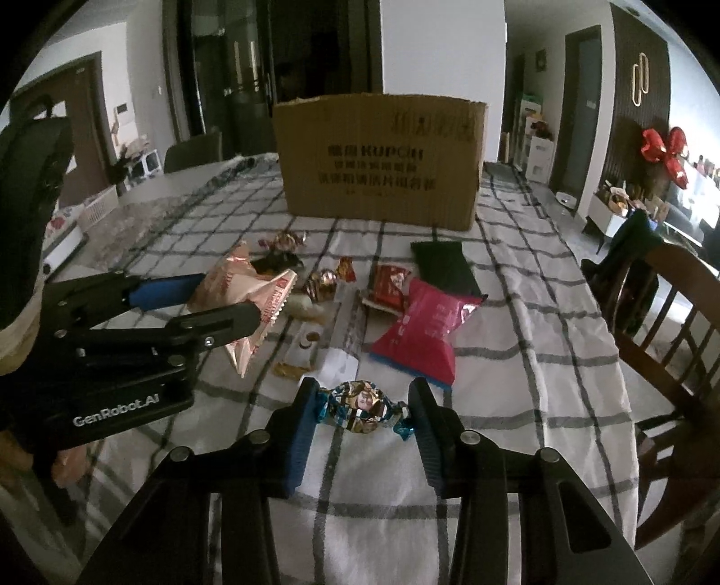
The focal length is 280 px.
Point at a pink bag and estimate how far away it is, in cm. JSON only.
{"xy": [423, 328], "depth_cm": 16.9}
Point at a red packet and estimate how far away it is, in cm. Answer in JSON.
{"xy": [389, 281], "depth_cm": 21.0}
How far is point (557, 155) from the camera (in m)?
2.258
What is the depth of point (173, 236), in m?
0.342
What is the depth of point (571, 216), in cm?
201.5
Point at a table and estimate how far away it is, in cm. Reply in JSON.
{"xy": [517, 300], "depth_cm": 20.3}
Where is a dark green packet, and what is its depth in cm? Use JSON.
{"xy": [443, 266], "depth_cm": 23.5}
